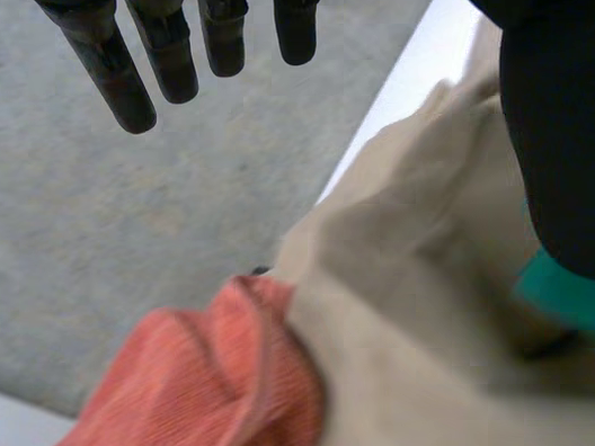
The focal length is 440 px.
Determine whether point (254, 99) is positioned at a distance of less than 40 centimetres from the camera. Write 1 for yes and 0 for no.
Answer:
0
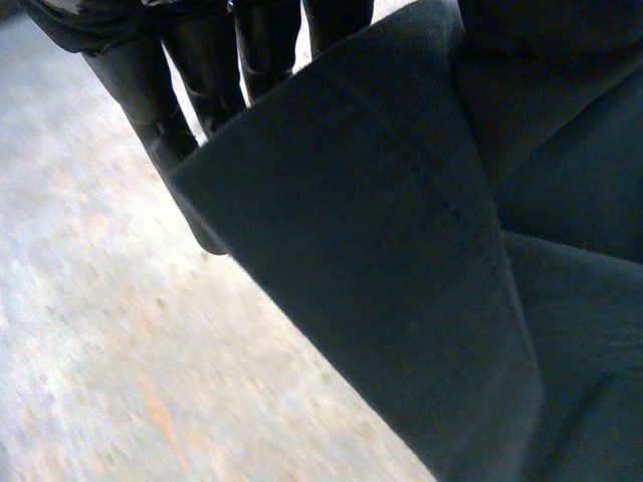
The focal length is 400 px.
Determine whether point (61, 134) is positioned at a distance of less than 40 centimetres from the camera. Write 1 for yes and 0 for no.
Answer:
0
